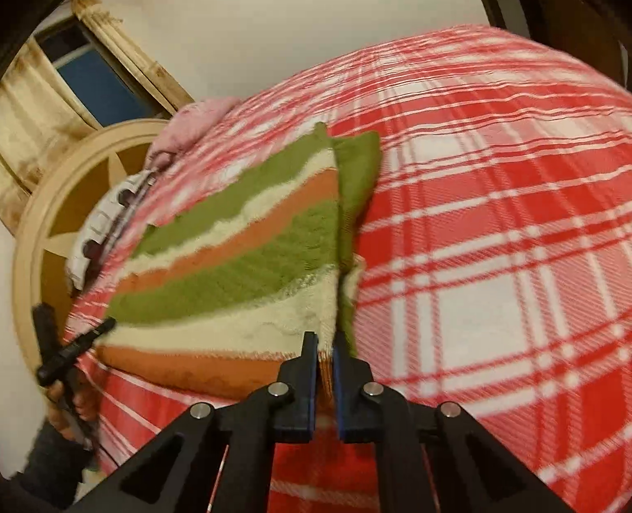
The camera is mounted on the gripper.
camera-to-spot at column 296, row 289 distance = 5.8 inches
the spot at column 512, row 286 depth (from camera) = 4.0 inches
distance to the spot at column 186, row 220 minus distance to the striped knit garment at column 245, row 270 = 6.2 inches
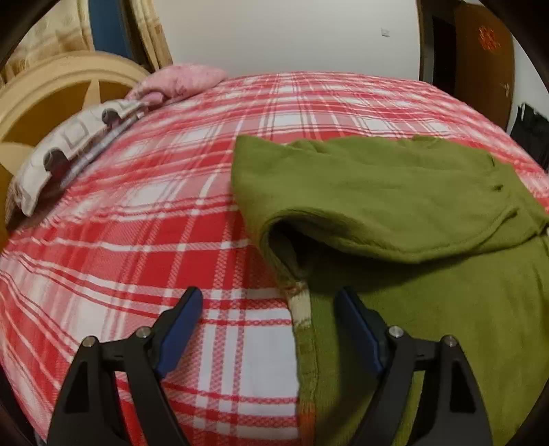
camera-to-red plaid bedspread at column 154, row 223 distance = 7.4 inches
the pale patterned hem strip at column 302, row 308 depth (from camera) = 4.4 inches
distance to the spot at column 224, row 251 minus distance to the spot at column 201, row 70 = -27.8 inches
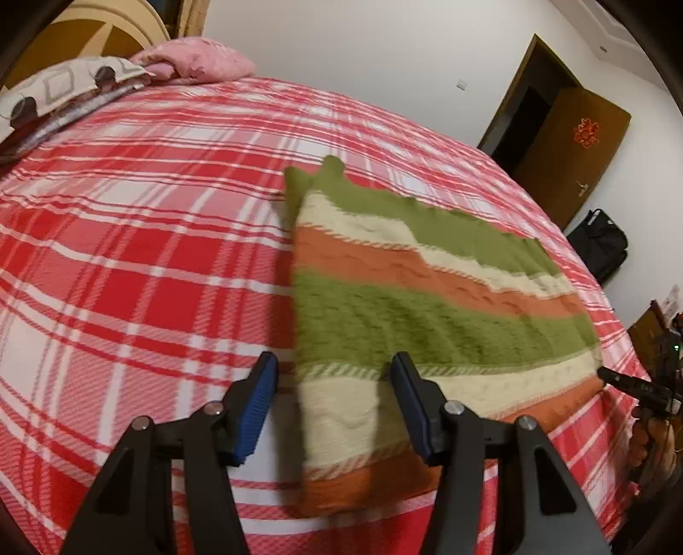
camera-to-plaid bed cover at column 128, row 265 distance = 5.1 inches
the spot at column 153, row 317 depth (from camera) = 4.6 inches
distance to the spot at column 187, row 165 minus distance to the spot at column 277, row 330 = 3.4 inches
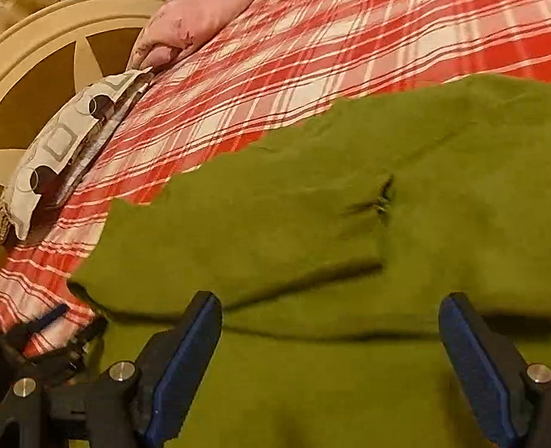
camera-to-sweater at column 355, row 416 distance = 6.2 inches
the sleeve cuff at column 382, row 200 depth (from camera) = 8.8 inches
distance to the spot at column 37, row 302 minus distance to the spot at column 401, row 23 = 6.0 inches
